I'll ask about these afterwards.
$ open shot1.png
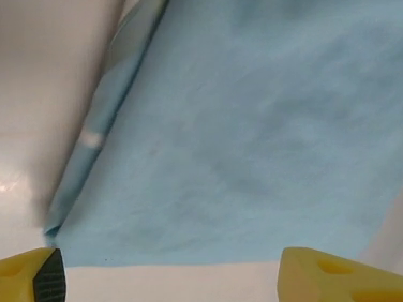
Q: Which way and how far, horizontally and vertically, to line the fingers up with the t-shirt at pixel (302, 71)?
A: right by 54 mm and up by 14 mm
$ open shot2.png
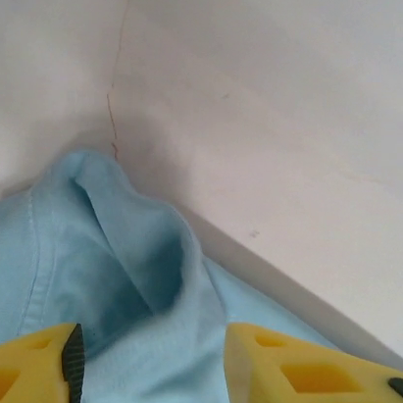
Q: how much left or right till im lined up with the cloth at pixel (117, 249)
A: left by 12 mm
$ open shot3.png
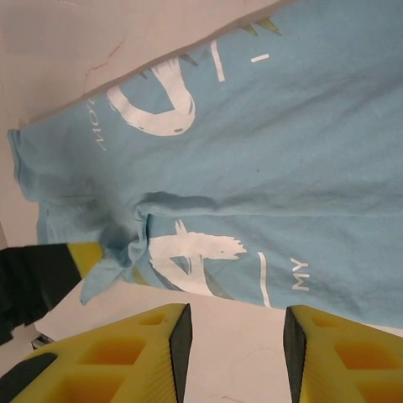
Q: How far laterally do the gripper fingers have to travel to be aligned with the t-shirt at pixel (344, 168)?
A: right by 64 mm
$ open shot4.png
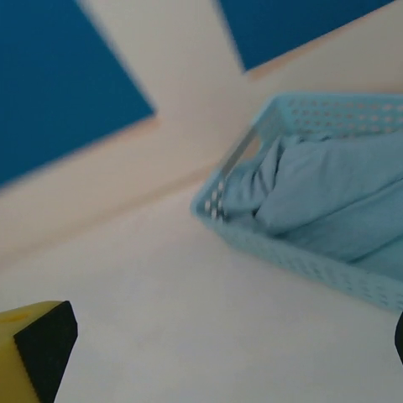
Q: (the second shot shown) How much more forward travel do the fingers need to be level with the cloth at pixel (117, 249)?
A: 47 mm
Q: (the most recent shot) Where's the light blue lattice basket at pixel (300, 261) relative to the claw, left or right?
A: right
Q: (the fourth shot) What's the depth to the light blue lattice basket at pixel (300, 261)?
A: 309 mm
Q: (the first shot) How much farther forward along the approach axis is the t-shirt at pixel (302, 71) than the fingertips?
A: 91 mm
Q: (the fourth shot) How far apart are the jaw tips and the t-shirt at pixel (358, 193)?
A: 285 mm
